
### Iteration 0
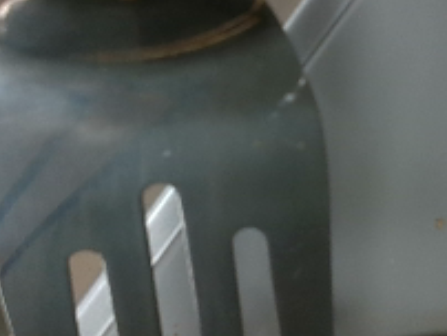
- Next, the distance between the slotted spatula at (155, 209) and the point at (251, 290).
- The distance from the slotted spatula at (155, 209) to the point at (251, 290) is 3.0 cm.

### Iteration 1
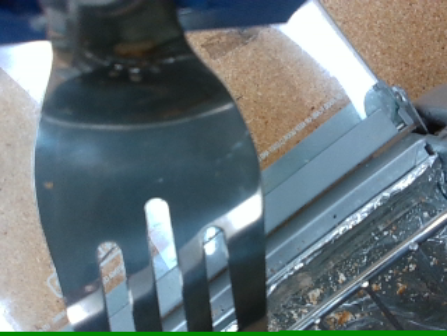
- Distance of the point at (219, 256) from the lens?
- Looking through the camera, the point at (219, 256) is about 18.8 cm away.
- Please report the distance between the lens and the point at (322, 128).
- The point at (322, 128) sits 18.8 cm from the camera.
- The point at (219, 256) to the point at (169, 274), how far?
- From the point at (219, 256) to the point at (169, 274) it is 2.4 cm.
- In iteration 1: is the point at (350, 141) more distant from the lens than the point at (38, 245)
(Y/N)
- N

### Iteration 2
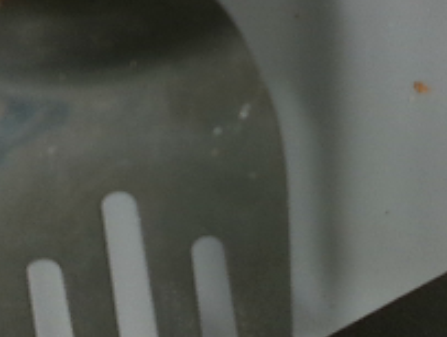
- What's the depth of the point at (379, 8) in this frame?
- Looking through the camera, the point at (379, 8) is about 12.3 cm away.
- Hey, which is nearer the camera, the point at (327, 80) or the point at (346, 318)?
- Between the point at (327, 80) and the point at (346, 318), the lens is nearest to the point at (327, 80).
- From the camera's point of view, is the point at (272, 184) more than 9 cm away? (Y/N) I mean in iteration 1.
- Y
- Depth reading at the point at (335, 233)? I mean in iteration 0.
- The camera sees the point at (335, 233) at a depth of 16.1 cm.
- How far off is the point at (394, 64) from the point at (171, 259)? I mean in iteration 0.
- As the crow flies, the point at (171, 259) to the point at (394, 64) is 6.8 cm.
